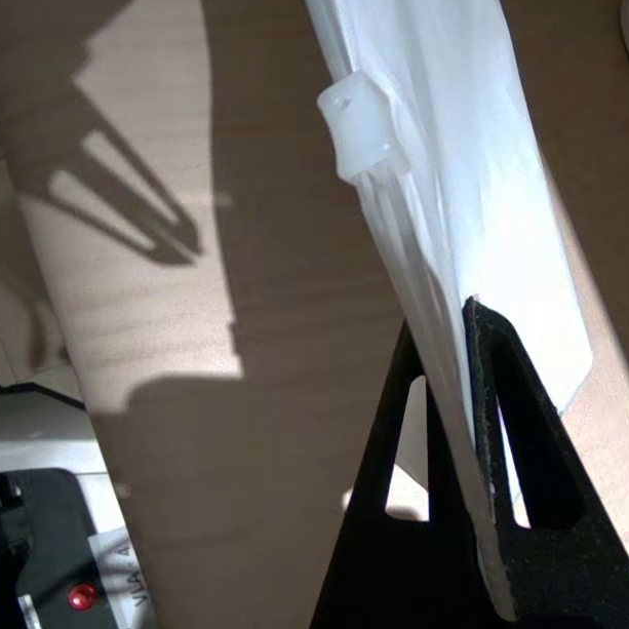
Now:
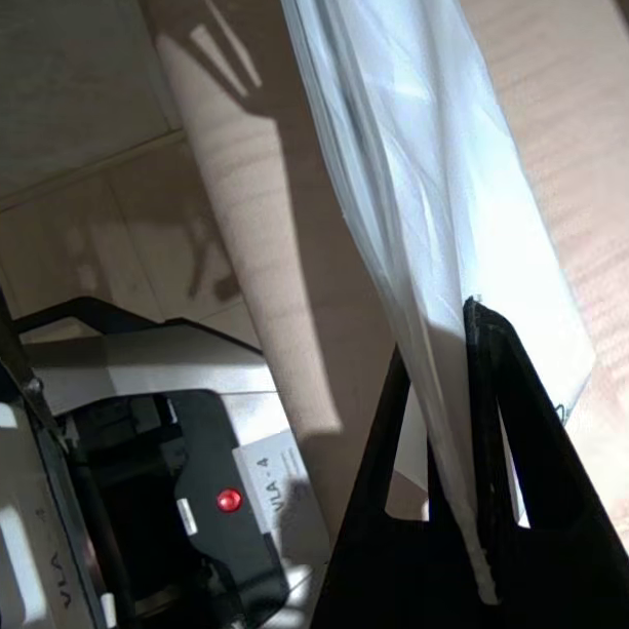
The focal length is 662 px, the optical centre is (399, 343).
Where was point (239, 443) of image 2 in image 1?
[97, 530]
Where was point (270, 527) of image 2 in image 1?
[130, 626]
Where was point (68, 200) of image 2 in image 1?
out of view
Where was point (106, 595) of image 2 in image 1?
out of view
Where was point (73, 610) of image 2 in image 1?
out of view
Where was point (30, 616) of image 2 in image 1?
out of view
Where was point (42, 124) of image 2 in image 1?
out of view
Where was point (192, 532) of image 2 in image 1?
out of view
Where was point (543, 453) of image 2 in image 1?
on the gripper
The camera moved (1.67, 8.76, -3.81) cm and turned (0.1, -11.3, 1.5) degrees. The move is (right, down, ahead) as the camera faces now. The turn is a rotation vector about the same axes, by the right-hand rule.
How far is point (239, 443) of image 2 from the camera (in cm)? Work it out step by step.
Match in image 1: (97, 530)
Lens distortion: small
Corrected for the turn = (97, 530) rotated by (-0.1, 11.3, -1.5) degrees = (248, 525)
Parallax in y = 525 - 443 = 82 px
Pixels from centre = 525 - 343 = 182 px
Depth = (focal length · move down - pixels from centre · move ahead) / parallax = (662 · 8.76 - 182 · (-3.81)) / 82 = (5799.12 - (-693.42)) / 82 = 6492.54 / 82 = 79.2 cm
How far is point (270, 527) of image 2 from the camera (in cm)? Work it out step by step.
Match in image 1: (130, 626)
Lens distortion: small
Corrected for the turn = (130, 626) rotated by (-0.1, 11.3, -1.5) degrees = (279, 616)
Parallax in y = 616 - 527 = 89 px
Pixels from centre = 616 - 343 = 273 px
Depth = (focal length · move down - pixels from centre · move ahead) / parallax = (662 · 8.76 - 273 · (-3.81)) / 89 = (5799.12 - (-1040.13)) / 89 = 6839.25 / 89 = 76.8 cm
